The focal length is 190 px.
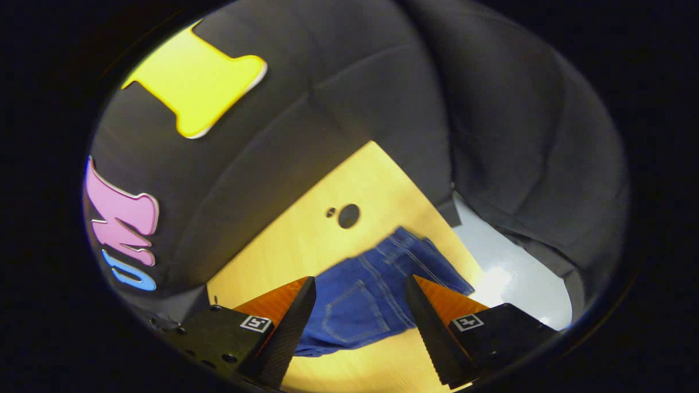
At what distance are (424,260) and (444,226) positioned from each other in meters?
0.069

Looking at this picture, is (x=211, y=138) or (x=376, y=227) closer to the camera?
(x=211, y=138)

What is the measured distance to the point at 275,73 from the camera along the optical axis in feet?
0.612

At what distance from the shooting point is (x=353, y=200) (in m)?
0.375

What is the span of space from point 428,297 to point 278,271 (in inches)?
15.42

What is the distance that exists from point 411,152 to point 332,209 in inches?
11.36

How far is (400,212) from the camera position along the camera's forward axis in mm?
306

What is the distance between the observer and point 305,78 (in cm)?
21.7

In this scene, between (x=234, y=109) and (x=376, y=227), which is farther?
(x=376, y=227)

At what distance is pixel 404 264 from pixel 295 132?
301 mm

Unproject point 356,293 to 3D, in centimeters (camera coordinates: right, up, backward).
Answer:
(1.0, -18.2, -26.6)

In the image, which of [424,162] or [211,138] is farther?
[424,162]

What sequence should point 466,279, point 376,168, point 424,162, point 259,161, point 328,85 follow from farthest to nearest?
1. point 424,162
2. point 376,168
3. point 259,161
4. point 328,85
5. point 466,279

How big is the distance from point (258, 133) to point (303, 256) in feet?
0.958

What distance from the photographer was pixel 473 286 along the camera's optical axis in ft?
0.604

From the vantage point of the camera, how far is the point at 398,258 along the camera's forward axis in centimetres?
26.0

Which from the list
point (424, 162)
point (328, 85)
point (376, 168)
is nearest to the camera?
point (328, 85)

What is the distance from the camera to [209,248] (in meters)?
0.385

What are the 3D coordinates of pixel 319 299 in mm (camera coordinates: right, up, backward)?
(-59, -223, -295)

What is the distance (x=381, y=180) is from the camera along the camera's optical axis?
1.195ft

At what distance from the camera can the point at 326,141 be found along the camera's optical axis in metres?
0.344

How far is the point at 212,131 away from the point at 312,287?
0.270m

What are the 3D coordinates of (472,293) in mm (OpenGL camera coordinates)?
(173, -154, -179)
